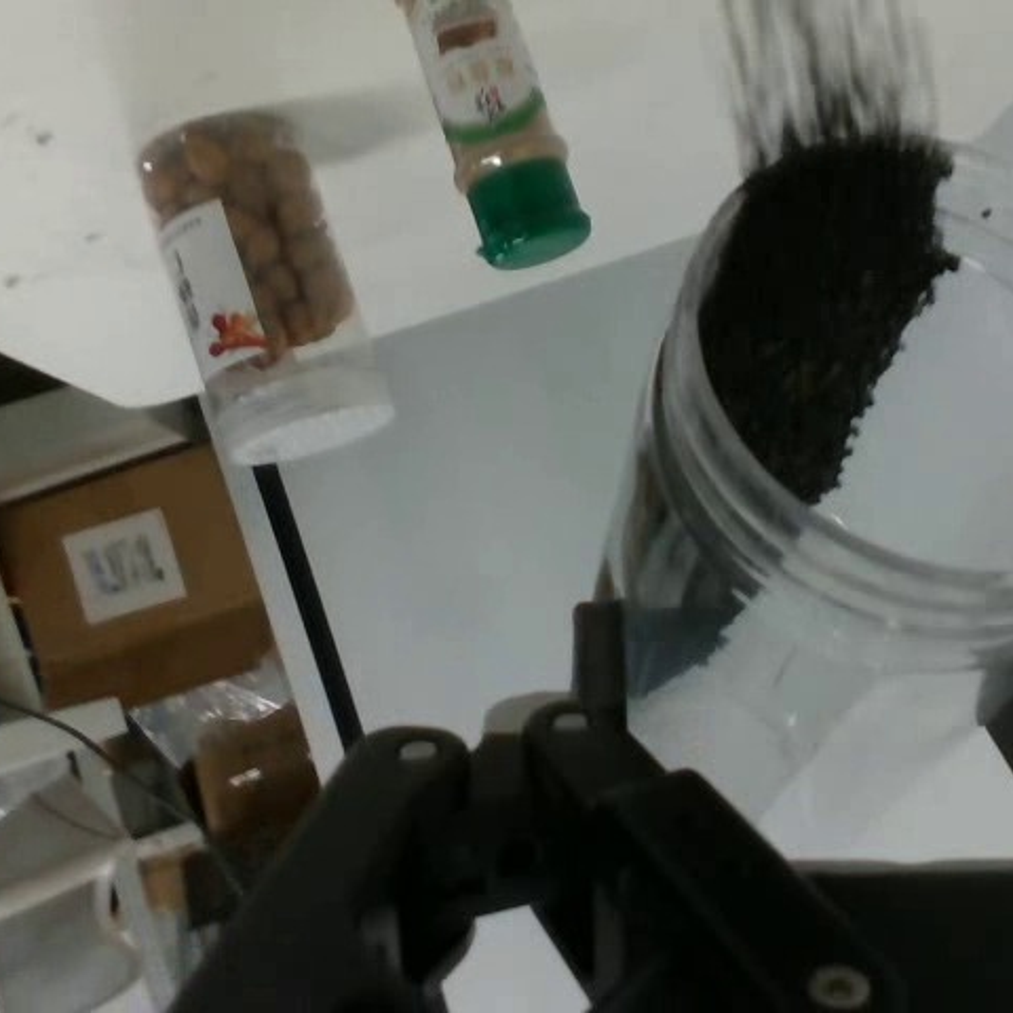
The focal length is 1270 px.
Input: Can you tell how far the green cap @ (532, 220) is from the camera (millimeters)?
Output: around 394 millimeters
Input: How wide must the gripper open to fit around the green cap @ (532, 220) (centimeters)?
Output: around 3 centimeters
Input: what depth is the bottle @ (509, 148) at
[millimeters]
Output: around 394 millimeters
